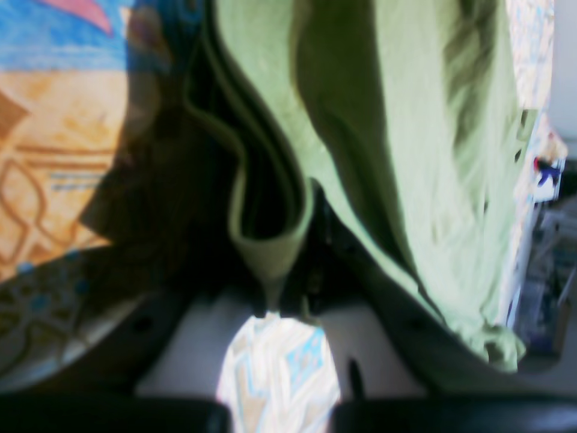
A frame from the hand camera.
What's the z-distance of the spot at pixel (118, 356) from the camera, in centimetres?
5.7 centimetres

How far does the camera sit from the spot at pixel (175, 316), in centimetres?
6.7 centimetres

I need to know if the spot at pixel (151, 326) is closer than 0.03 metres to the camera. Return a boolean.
false

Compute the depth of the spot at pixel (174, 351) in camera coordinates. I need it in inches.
2.4 inches

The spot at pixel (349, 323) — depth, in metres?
0.081 metres

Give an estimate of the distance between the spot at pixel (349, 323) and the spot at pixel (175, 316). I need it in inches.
1.6 inches

